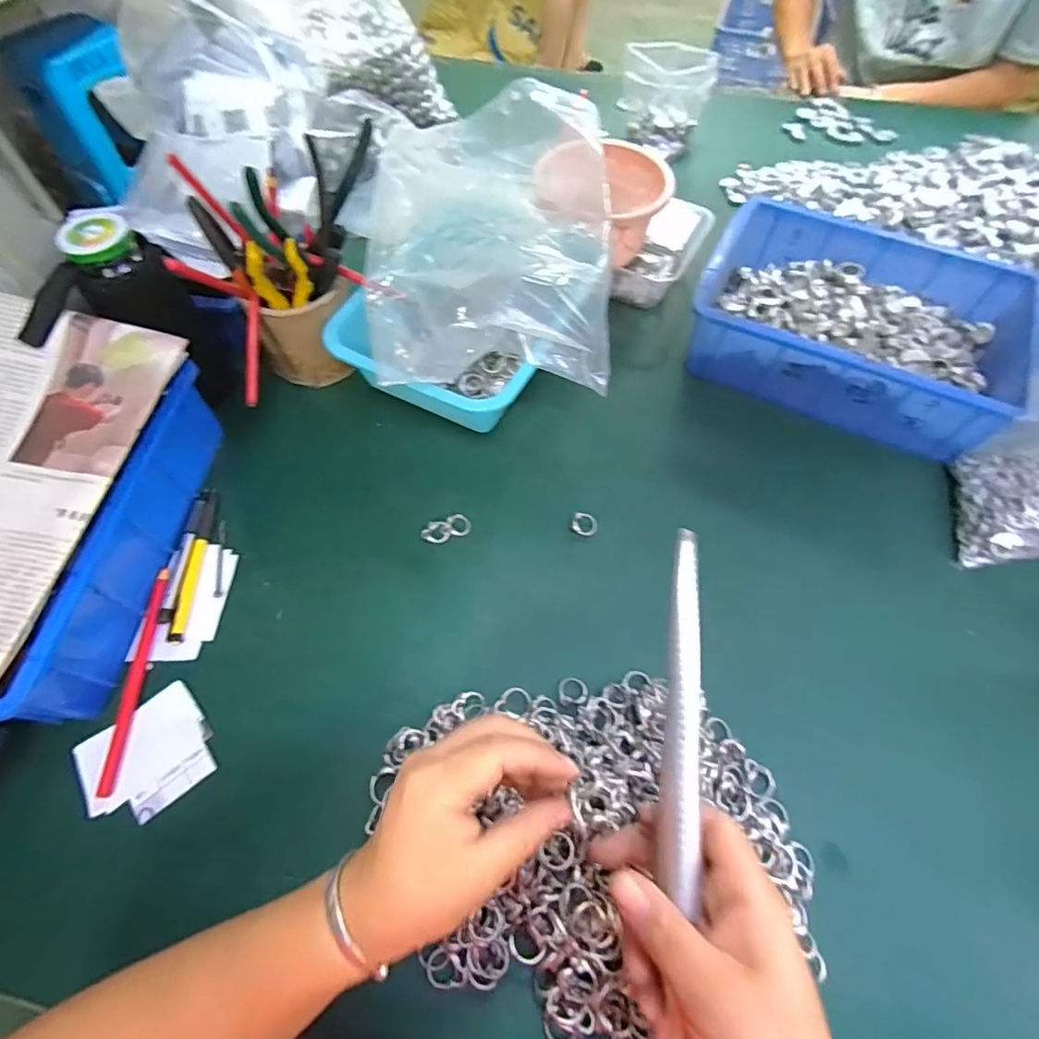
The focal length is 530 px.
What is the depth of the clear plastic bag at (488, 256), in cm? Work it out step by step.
Edges: (531, 77), (531, 365)
True span across the line of sight ≈ 27.3 cm
Span in pixels = 365 − 77 = 288 px
Distance = focal length × true span ÷ span in pixels = 530 × 27.3 ÷ 288 = 50.2 cm
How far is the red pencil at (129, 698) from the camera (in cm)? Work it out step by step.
Edges: (163, 568), (102, 799)
True span across the line of sight ≈ 17.9 cm
Span in pixels = √((163 − 102)² + (799 − 568)²) = 239 px
Distance = focal length × true span ÷ span in pixels = 530 × 17.9 ÷ 239 = 39.7 cm
